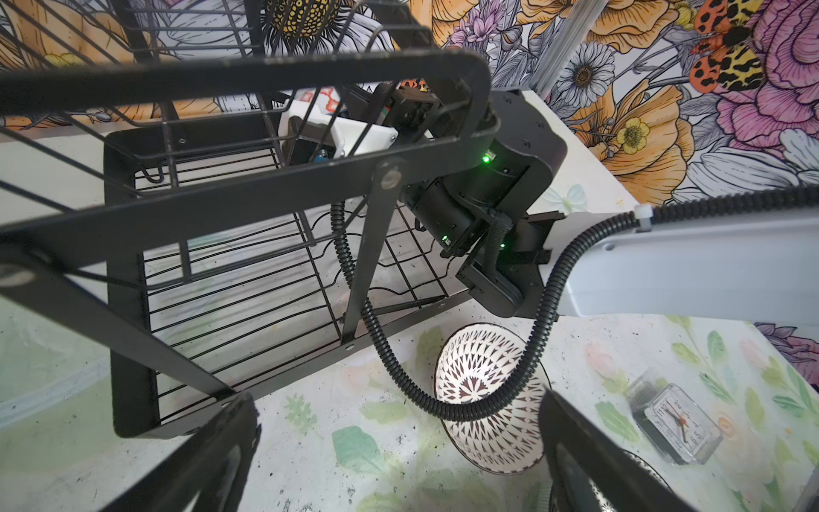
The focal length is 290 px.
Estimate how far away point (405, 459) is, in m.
0.266
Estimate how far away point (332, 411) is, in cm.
27.2
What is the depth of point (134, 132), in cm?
29.9
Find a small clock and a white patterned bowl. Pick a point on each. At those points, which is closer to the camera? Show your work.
Small clock: pixel (672, 420), depth: about 31.4 cm
White patterned bowl: pixel (499, 441), depth: about 26.8 cm
Comparison: 26.8 < 31.4
Answer: white patterned bowl
